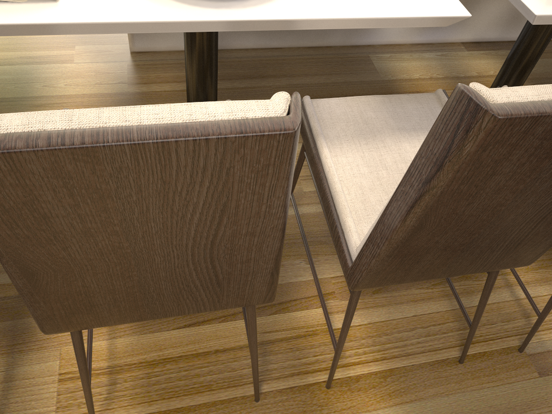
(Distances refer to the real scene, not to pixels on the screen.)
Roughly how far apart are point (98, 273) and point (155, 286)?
10cm

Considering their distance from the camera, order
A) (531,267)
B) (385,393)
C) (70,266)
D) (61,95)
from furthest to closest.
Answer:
(61,95) → (531,267) → (385,393) → (70,266)

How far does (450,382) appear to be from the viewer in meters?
1.25

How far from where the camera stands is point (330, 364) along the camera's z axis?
1.25m

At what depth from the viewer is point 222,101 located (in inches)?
19.8

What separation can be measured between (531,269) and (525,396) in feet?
1.38

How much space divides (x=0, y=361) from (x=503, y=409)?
1264 millimetres

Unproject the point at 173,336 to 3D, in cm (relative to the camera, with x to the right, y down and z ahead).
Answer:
(-27, 39, 125)

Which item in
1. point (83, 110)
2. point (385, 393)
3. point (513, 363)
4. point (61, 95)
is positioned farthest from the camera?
point (61, 95)

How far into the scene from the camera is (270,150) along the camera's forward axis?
1.65ft

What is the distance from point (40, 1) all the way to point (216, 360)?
902 millimetres

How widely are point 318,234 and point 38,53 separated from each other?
1384 mm

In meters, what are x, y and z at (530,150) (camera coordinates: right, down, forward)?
(0.33, -0.05, 0.61)

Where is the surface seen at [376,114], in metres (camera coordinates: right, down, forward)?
(0.25, -0.18, 1.18)

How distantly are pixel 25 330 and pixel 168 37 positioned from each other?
4.23 ft

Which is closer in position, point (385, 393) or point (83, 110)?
point (83, 110)

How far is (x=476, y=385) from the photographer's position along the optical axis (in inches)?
49.4

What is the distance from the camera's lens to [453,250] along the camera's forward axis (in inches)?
33.6

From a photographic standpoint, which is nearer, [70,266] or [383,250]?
[70,266]

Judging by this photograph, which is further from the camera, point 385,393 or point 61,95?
point 61,95

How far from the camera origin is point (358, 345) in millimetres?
1292

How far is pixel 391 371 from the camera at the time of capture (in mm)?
1255

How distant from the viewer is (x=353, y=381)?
1.23 m
